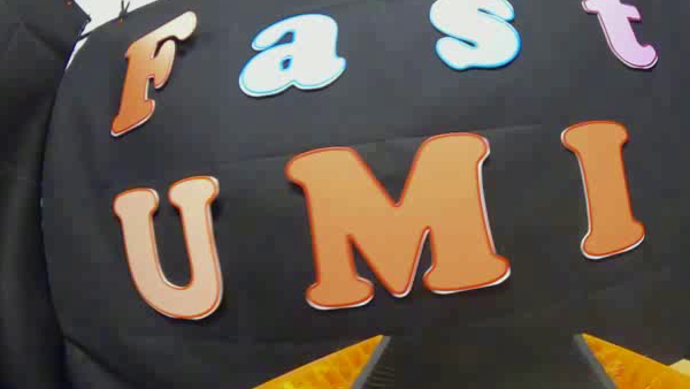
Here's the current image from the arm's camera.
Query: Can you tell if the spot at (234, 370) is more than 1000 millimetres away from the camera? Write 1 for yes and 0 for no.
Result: 0
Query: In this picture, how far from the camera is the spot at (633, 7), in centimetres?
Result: 59.7 centimetres
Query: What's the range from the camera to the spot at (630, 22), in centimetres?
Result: 59.6 centimetres
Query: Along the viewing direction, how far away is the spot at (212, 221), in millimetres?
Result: 725 millimetres
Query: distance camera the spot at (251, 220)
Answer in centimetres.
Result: 70.4 centimetres
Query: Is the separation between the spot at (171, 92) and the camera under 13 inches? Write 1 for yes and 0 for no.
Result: 0
